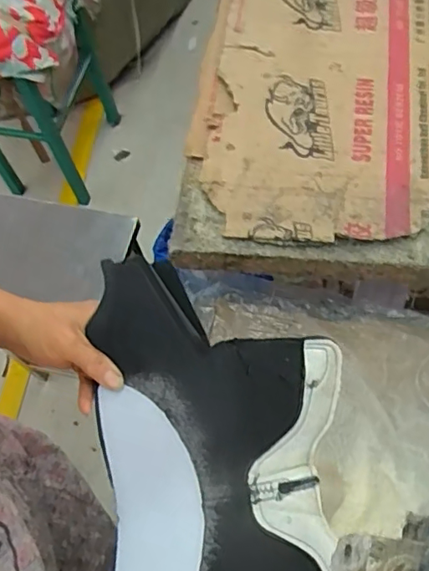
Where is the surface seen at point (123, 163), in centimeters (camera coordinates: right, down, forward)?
(-26.6, -34.9, 170.1)

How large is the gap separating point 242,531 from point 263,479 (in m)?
0.044

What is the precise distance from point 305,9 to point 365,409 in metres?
0.590

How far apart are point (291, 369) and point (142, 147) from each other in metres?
1.418

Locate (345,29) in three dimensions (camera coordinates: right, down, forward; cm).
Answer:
(19.0, -35.7, 82.8)

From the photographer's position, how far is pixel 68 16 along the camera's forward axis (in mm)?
1398

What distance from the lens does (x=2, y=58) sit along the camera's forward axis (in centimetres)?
124.4

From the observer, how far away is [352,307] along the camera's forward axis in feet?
2.341

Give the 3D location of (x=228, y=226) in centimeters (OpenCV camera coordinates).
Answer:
(1.9, -6.8, 67.5)

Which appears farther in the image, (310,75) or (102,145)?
(102,145)

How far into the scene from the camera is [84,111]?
171.2 centimetres

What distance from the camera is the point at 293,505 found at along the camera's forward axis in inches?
16.28

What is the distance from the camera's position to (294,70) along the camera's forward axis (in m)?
0.791

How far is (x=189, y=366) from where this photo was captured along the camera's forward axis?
42.2 cm

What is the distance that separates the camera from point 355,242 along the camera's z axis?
637 mm

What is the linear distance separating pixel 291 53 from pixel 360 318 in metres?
0.386

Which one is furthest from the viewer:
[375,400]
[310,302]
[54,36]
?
[54,36]

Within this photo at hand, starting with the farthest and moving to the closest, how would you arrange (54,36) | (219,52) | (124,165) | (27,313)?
(124,165) → (54,36) → (219,52) → (27,313)

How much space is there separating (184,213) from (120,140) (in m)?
1.105

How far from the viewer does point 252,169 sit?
2.323 feet

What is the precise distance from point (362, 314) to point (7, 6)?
3.382 ft

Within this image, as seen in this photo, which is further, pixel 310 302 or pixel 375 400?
pixel 310 302
